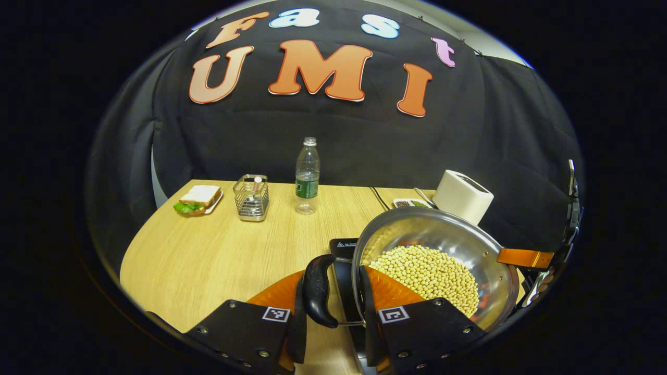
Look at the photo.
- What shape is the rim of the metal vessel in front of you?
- The rim of the metal vessel is round.
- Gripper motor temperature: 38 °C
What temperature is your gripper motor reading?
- 38 °C
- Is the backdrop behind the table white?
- No, it's black.
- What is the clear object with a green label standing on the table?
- It is a clear plastic bottle.
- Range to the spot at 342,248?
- 0.280 meters
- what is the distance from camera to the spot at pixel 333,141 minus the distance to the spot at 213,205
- 0.255 meters
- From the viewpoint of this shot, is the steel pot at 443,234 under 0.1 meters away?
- Nope
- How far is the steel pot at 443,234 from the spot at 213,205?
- 0.550 meters
